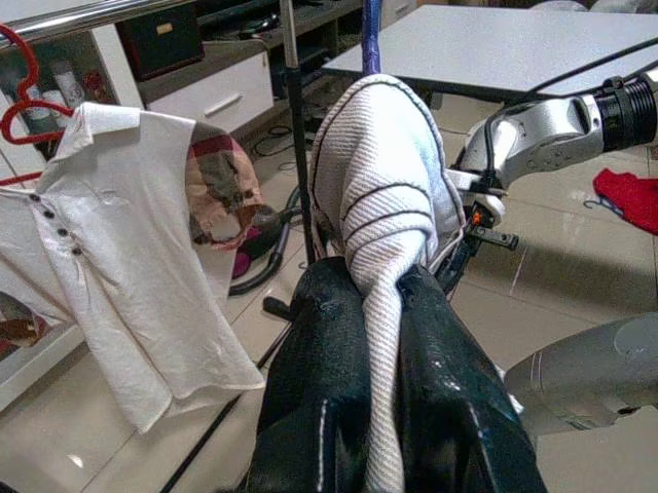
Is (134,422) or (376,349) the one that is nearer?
(376,349)

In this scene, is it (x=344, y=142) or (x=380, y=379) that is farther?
(x=344, y=142)

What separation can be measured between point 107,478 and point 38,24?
3.022 feet

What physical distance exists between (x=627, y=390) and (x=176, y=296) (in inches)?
22.53

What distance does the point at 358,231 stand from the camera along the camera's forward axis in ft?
0.25

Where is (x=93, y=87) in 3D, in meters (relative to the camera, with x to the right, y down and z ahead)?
(-0.578, -0.392, 0.989)

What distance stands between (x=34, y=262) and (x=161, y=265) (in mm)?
149

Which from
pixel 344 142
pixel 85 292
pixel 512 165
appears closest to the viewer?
pixel 344 142

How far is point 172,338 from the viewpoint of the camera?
654 millimetres

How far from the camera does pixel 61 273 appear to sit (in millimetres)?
525

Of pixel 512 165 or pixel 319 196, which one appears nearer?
pixel 319 196

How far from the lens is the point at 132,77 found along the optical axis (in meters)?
1.01

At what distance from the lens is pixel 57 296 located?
0.55 meters

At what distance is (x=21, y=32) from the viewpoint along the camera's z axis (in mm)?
356

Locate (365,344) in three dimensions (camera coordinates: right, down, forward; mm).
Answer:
(5, 15, 65)

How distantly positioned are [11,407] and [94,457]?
0.29m

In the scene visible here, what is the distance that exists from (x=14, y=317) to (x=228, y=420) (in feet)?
1.80

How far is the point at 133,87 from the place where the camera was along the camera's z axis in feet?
3.34

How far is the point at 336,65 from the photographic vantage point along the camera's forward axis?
87.4cm

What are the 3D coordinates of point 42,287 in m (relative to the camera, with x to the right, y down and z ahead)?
(-0.380, 0.049, 0.540)

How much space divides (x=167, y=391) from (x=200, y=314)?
180 millimetres

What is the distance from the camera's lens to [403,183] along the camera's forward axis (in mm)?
78

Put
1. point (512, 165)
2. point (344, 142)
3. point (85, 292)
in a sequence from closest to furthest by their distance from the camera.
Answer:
point (344, 142) < point (512, 165) < point (85, 292)
